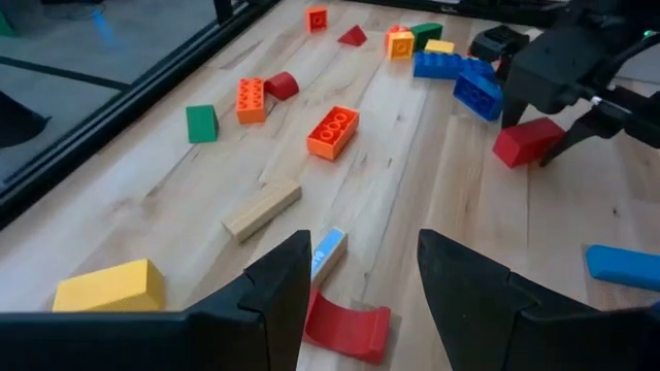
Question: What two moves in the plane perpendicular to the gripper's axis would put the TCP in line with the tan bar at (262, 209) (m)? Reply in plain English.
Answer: Aligning the claw with the tan bar at (262, 209) in the gripper's frame takes 0.073 m left and 0.063 m down.

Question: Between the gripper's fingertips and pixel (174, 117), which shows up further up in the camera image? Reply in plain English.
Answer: In the camera image, pixel (174, 117) appears further up.

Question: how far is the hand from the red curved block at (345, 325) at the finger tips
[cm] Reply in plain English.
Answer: The Euclidean distance from the gripper fingertips to the red curved block at (345, 325) is 14.4 cm.

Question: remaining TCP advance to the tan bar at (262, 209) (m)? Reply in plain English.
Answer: The gripper's remaining advance to be level with the tan bar at (262, 209) is 0.175 m.

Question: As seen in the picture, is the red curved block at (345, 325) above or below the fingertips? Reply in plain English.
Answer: The red curved block at (345, 325) appears below the fingertips in the picture.

